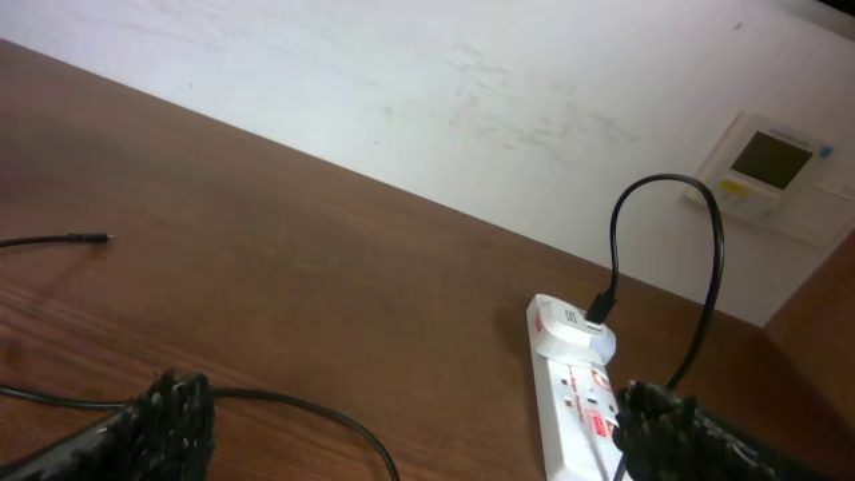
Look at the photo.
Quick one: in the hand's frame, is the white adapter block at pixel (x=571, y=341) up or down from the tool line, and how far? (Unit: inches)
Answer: Down: 6.1in
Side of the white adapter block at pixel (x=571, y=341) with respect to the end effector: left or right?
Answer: Right
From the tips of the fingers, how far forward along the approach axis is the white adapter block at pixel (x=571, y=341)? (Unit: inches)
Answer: 8.7in
